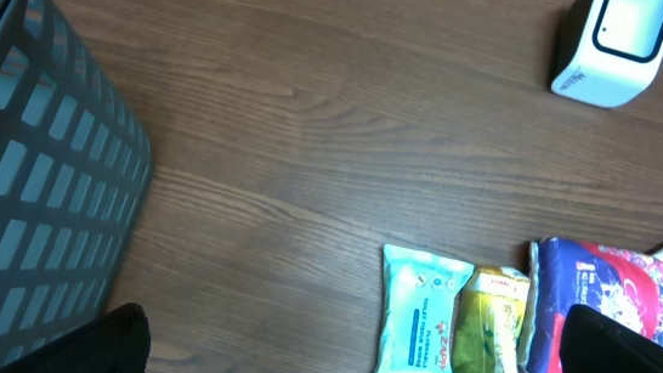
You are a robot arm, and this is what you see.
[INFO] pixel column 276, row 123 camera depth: 42.6 cm
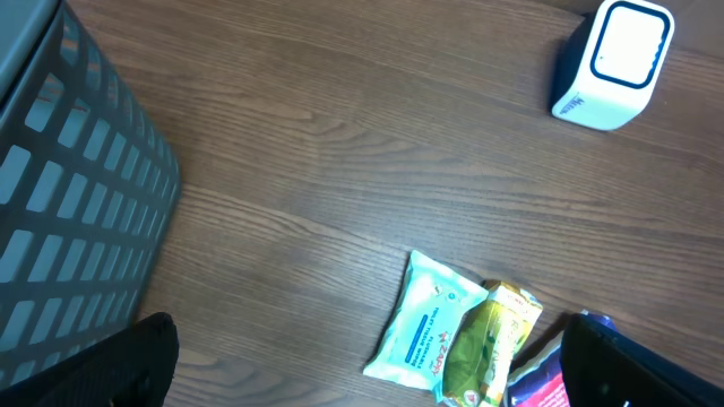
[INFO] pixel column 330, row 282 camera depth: 39.4 cm
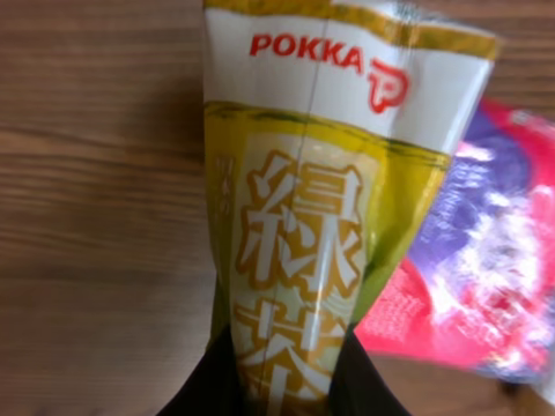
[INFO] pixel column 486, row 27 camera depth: 20.1 cm
